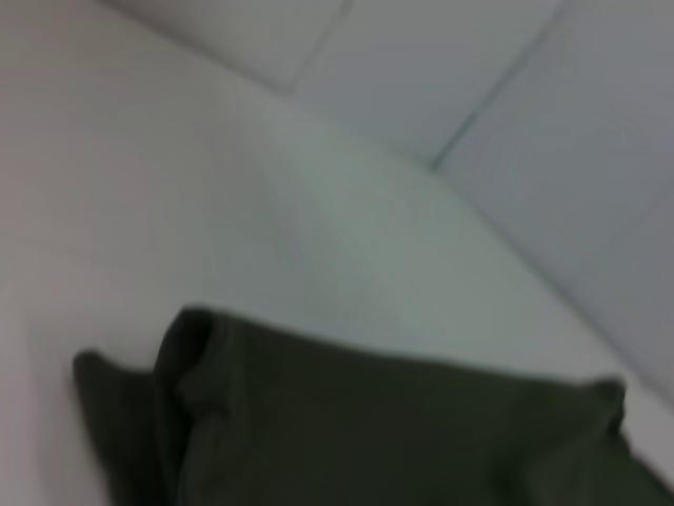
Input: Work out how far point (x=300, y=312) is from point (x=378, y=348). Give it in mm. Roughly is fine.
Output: 67 millimeters
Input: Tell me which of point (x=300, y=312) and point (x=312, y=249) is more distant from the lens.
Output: Point (x=312, y=249)
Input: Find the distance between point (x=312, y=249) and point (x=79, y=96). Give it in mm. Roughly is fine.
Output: 228 millimeters
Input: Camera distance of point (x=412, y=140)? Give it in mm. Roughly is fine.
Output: 1206 millimeters
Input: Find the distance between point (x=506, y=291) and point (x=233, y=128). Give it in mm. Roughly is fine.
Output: 376 millimeters
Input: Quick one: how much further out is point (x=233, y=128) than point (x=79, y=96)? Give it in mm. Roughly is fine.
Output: 161 millimeters
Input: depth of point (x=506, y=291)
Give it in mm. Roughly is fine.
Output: 780 millimeters
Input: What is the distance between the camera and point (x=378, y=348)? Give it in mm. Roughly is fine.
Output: 472 millimeters
